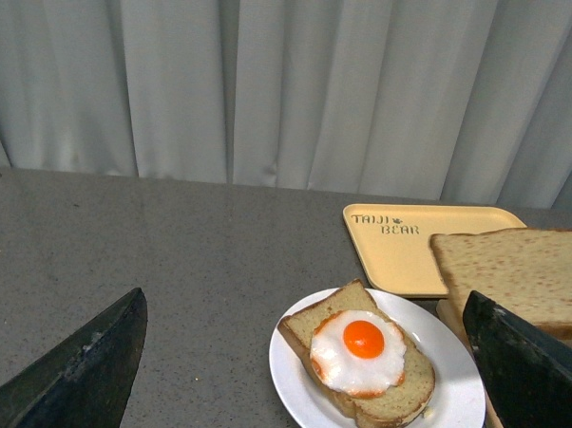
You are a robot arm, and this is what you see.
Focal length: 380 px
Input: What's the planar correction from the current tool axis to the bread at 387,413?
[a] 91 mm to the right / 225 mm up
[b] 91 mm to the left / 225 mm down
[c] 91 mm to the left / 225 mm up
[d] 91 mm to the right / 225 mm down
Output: [d]
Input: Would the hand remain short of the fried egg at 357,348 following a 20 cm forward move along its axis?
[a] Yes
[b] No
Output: [b]
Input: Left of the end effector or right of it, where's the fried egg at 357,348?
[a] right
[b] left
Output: [a]
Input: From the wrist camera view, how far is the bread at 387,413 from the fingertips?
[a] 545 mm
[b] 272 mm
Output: [b]
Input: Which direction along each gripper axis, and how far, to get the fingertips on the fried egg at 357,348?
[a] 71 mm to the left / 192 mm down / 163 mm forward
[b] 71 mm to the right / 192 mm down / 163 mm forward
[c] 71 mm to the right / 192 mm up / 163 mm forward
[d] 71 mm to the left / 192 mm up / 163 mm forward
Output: [b]
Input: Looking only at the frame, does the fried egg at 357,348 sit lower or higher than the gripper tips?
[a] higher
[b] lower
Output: [b]
